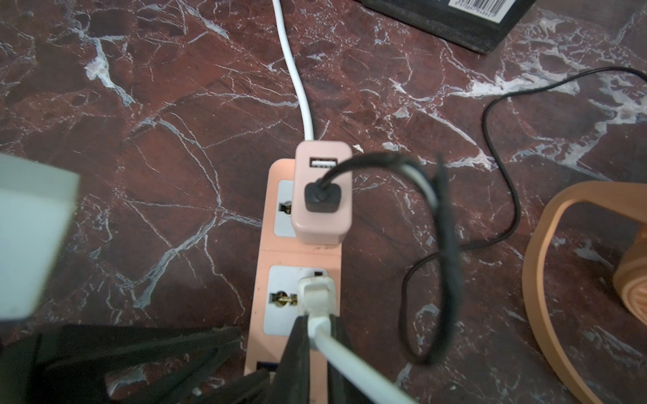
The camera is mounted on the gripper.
**Is pixel (584, 316) nearer the camera than pixel (91, 116) is? Answer yes or no.**
yes

**Could you estimate how far pixel (461, 75) is from the camera?**
roughly 8.0 in

**Which is nearer to the camera, would you say: pixel (477, 325) or pixel (57, 62)?**
pixel (477, 325)

**Quick one: depth of pixel (441, 102)?**
roughly 7.7 in

**What's the distance to pixel (540, 97) from the camera position?**
roughly 7.7 in

**Next, the distance between pixel (461, 75) and pixel (57, 62).**
roughly 14.8 in

**Roughly how far is pixel (584, 316) from pixel (540, 97) in the actual scene?**
roughly 6.4 in

